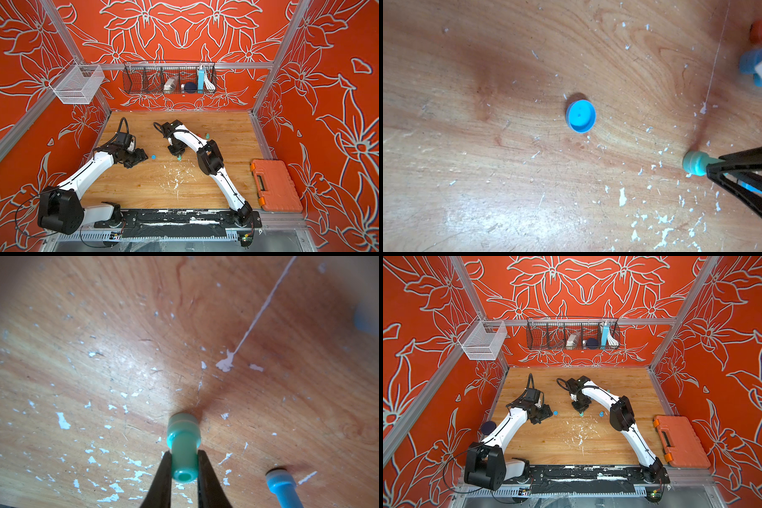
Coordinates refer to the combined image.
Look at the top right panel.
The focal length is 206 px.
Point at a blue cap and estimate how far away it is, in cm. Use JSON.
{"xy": [580, 116], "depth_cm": 18.3}
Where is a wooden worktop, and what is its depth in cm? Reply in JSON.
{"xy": [387, 178], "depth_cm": 14.0}
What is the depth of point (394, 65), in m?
0.130
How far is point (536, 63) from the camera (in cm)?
16.2
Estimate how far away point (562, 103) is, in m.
0.176
